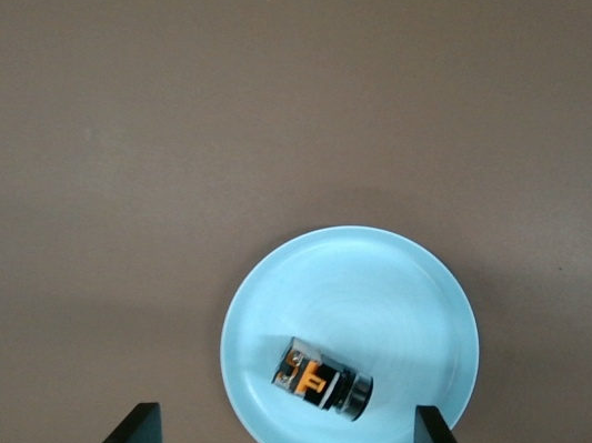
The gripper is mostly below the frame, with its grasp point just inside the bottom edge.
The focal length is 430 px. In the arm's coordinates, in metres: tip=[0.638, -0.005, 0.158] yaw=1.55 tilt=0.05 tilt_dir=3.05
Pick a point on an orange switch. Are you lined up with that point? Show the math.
Orange switch: at (319, 382)
Going straight down, the gripper lands at: (299, 347)
Offset right in the image ≈ 0.012 m
Offset up in the image ≈ -0.023 m
Image right, in the arm's axes = (cos(yaw), sin(yaw)) = (cos(1.55), sin(1.55)) = (0.021, 1.000)
Image up, in the arm's axes = (-sin(yaw), cos(yaw)) = (-1.000, 0.021)
Move = offset right × image right + offset up × image up = 0.012 × (0.021, 1.000) + (-0.023) × (-1.000, 0.021) = (0.023, 0.012) m
New position = tip + move = (0.638, -0.005) + (0.023, 0.012) = (0.661, 0.007) m
Length of the move = √(0.023² + 0.012²) = 0.026 m
Lined up (within 0.02 m)? 0.026 ≥ 0.02, so no
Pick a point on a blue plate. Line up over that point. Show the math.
Blue plate: at (400, 295)
Going straight down, the gripper lands at: (299, 347)
Offset right in the image ≈ 0.075 m
Offset up in the image ≈ 0.033 m
Image right, in the arm's axes = (cos(yaw), sin(yaw)) = (cos(1.55), sin(1.55)) = (0.021, 1.000)
Image up, in the arm's axes = (-sin(yaw), cos(yaw)) = (-1.000, 0.021)
Move = offset right × image right + offset up × image up = 0.075 × (0.021, 1.000) + 0.033 × (-1.000, 0.021) = (-0.031, 0.076) m
New position = tip + move = (0.638, -0.005) + (-0.031, 0.076) = (0.607, 0.071) m
Length of the move = √((-0.031)² + 0.076²) = 0.082 m
Lined up before the move (within 0.02 m)? 0.082 ≥ 0.02, so no
